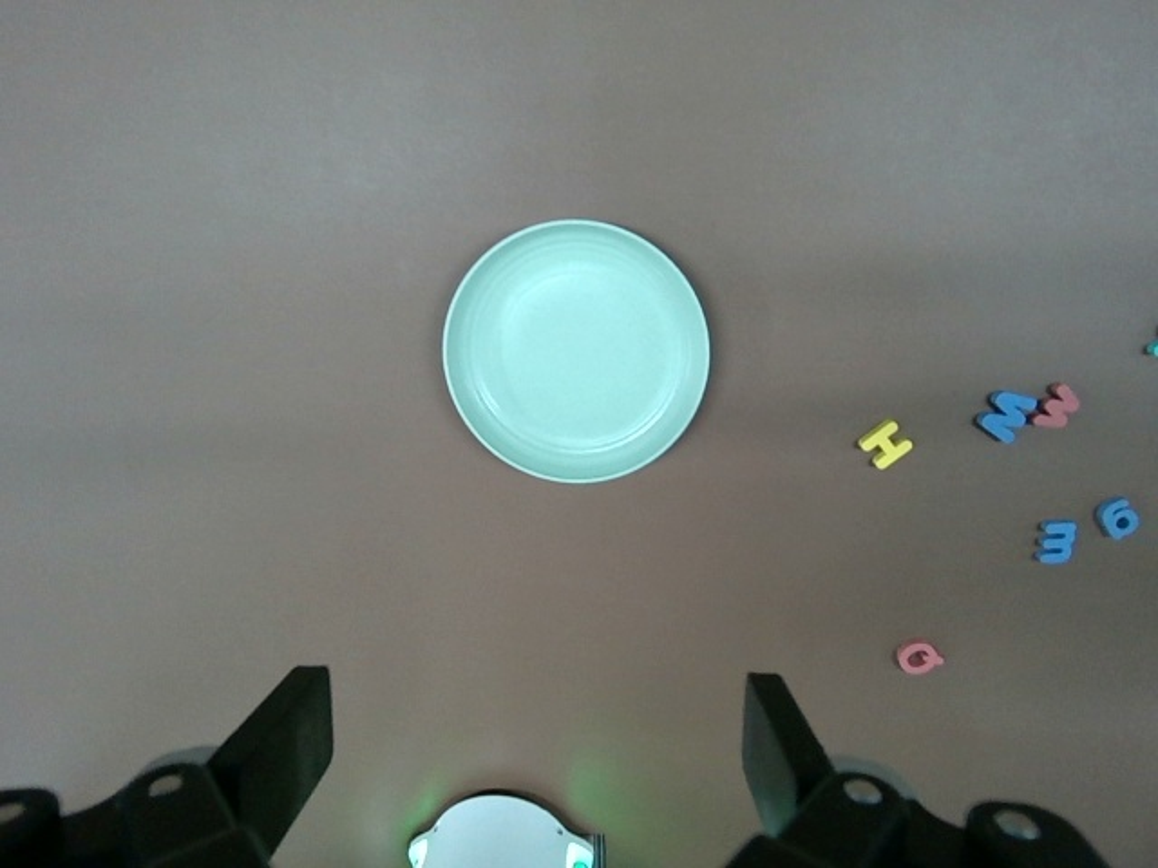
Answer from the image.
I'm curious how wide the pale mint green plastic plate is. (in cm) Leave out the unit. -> 20.0
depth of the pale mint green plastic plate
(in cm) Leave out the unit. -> 53.7
